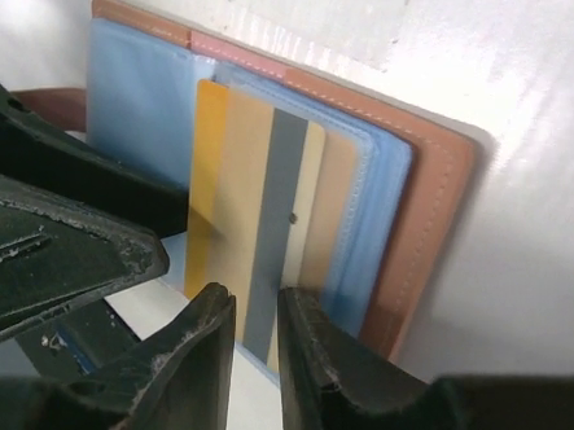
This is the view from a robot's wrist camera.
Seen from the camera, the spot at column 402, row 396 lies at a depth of 7 centimetres.
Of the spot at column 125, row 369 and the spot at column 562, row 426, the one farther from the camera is the spot at column 125, row 369.
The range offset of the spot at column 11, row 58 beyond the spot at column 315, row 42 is 13 centimetres.
